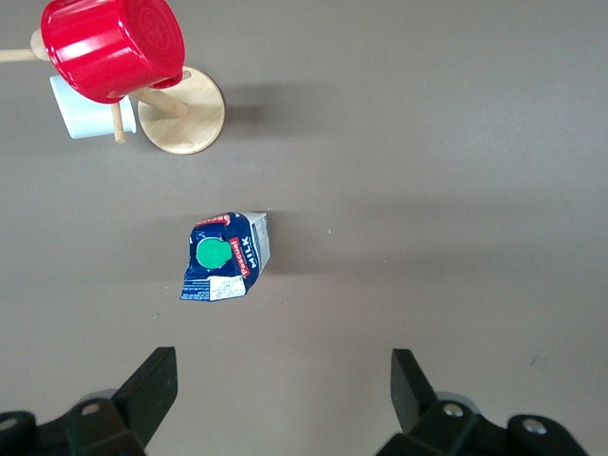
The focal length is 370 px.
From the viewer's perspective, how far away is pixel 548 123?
1.791 ft

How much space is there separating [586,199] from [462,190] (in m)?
0.195

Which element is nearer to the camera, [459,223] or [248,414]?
[459,223]

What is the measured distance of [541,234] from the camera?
1.877 feet

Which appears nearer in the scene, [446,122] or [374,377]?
[446,122]

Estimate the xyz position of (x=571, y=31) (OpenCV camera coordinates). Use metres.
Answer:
(0.380, -0.288, 0.526)

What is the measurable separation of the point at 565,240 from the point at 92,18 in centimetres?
66.0

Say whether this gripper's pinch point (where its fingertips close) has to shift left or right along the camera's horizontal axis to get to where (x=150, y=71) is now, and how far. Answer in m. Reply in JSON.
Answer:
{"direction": "left", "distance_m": 0.102}

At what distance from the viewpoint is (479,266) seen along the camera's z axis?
581 mm

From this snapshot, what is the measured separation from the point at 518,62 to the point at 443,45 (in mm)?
113

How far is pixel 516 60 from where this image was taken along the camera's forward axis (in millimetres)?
531

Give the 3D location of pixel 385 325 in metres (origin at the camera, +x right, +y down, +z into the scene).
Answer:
(0.127, 0.152, 0.597)

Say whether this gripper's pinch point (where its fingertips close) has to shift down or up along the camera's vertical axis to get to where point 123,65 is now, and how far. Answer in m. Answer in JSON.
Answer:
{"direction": "up", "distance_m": 0.179}

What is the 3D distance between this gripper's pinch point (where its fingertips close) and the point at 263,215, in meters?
0.399

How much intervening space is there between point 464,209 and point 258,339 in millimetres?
386

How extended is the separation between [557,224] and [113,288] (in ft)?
2.327

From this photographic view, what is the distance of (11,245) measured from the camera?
1.893 ft

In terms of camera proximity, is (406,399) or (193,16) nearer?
(406,399)

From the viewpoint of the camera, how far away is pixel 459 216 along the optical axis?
56.8 centimetres

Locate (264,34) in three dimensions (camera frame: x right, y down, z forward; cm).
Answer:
(-6.1, -28.4, 52.7)

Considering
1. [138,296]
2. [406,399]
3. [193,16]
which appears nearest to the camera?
[406,399]

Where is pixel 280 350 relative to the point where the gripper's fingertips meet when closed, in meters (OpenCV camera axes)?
(-0.033, 0.132, 0.441)

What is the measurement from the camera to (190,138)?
541mm

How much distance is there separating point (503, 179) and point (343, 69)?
0.292 m

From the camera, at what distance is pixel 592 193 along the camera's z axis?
562mm

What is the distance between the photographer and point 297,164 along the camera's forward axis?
0.556 m

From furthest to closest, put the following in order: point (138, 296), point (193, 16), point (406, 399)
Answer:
1. point (138, 296)
2. point (193, 16)
3. point (406, 399)
